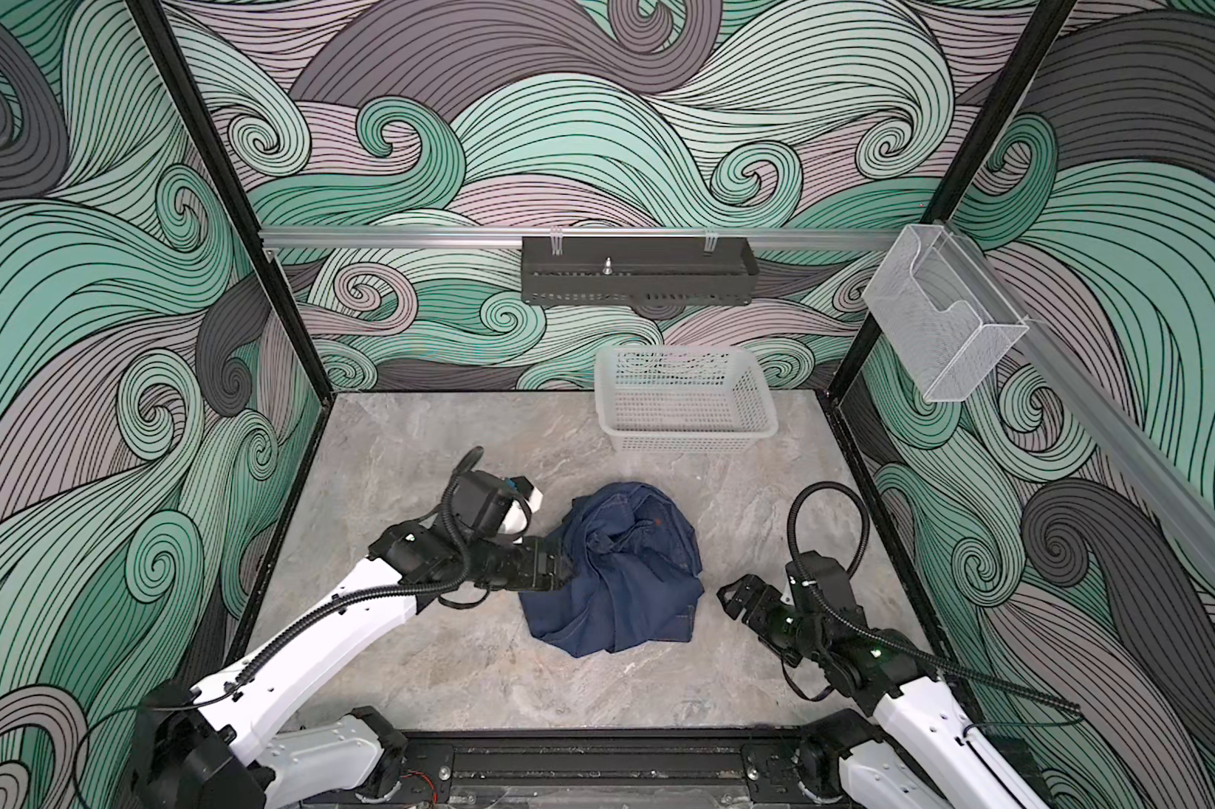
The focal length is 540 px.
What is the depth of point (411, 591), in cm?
51.3
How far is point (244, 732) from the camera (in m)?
0.396
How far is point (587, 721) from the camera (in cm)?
79.8
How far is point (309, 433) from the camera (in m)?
1.224
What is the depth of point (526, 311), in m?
1.142
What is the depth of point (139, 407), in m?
0.730
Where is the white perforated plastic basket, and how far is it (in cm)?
(651, 398), 123.9 cm
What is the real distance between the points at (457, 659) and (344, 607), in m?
0.432
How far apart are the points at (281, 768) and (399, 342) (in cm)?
86.5
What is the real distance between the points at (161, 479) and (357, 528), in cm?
33.1
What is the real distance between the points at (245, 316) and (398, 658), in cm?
66.6
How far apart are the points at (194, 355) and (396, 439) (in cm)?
41.2
